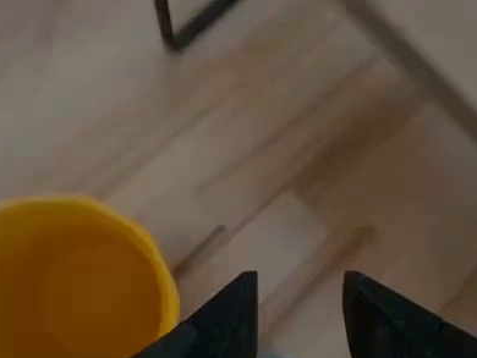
What is the forward (approach-axis) distance from the jaw tips to the orange mug at <42, 284>? Measure in centimetres. Leave out the unit.

8.8

Does reaching the orange mug at <42, 284> mean moving the hand left or right?

left

